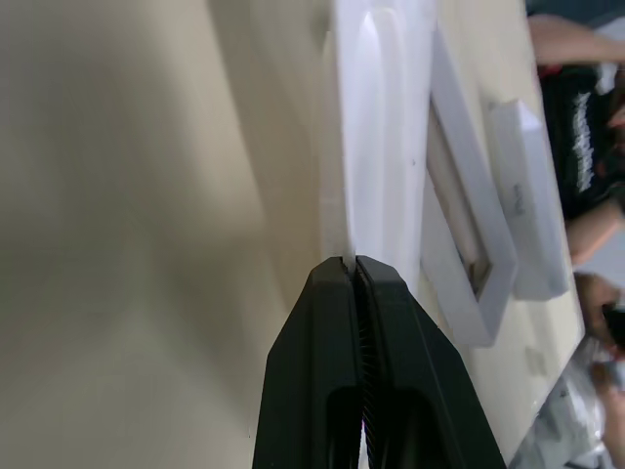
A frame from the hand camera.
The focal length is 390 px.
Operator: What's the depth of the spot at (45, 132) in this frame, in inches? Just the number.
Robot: 3.4
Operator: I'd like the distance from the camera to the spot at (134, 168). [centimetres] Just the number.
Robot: 9.9
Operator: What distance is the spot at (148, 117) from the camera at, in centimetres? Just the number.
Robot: 10.4
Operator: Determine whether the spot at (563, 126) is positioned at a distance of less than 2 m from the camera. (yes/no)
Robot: yes
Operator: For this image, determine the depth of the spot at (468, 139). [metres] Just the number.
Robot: 0.250
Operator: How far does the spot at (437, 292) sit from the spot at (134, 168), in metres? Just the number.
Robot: 0.179
